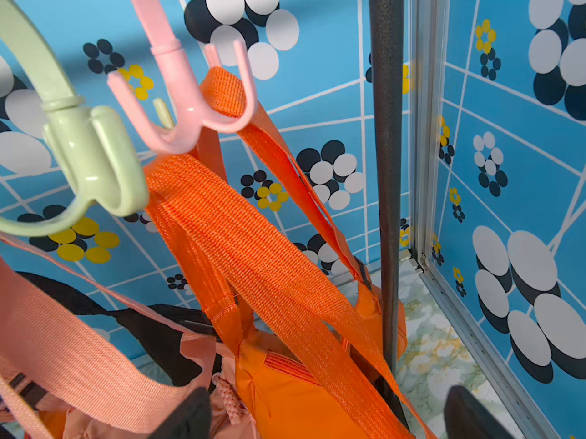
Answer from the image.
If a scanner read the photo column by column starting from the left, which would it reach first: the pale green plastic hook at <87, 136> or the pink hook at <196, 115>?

the pale green plastic hook

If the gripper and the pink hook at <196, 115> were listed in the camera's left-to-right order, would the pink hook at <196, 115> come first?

yes

